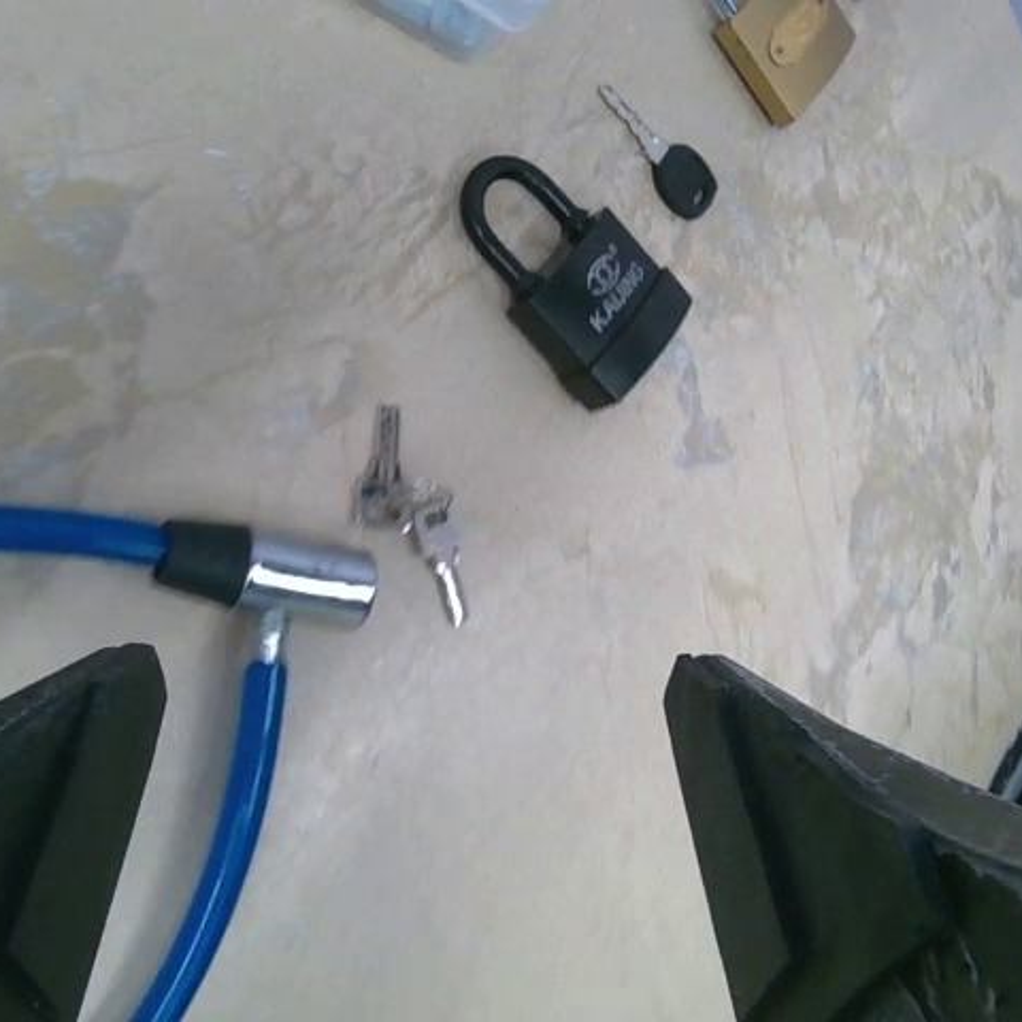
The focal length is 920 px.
Q: After a pan to centre the small key at pixel [682, 171] that goes twice as far as needed, on which side of centre does the small key at pixel [682, 171] end up, left or right?
A: Left.
Q: If an object at the centre and the small key at pixel [682, 171] were listed from right to left, would the small key at pixel [682, 171] be listed before or after the centre object?
A: Before.
